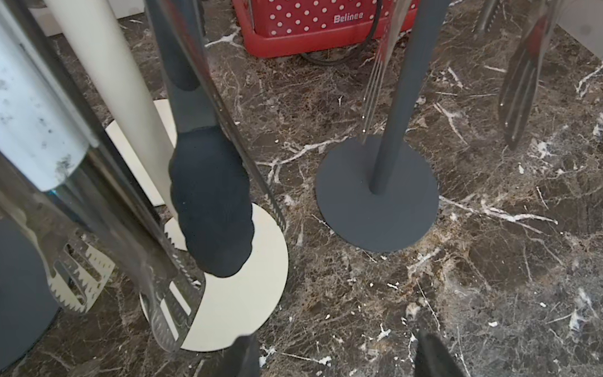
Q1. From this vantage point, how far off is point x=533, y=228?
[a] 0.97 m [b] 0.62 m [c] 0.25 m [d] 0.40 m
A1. d

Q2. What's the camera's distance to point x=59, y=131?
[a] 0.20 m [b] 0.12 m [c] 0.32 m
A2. b

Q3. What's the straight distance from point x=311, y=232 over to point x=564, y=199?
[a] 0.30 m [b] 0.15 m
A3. a

